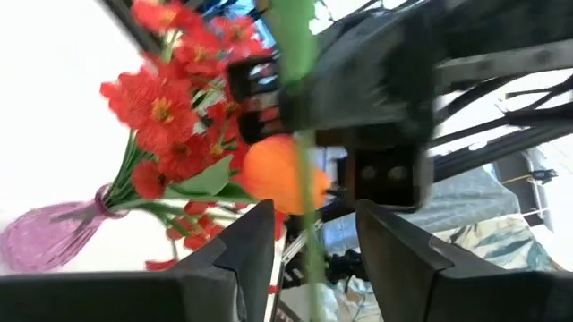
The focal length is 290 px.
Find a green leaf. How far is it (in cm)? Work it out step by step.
Position in the image: (209, 182)
Endpoints: (198, 174), (209, 195)
Apparent span = √((209 - 198)² + (195 - 174)²) = 24 px
Actual span ≈ 1.5 cm
Distance from the camera = focal length · actual span / apparent span = 290 · 1.5 / 24 = 18.1 cm
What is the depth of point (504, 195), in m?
2.471
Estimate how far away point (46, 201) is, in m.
0.340
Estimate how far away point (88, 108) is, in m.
0.430
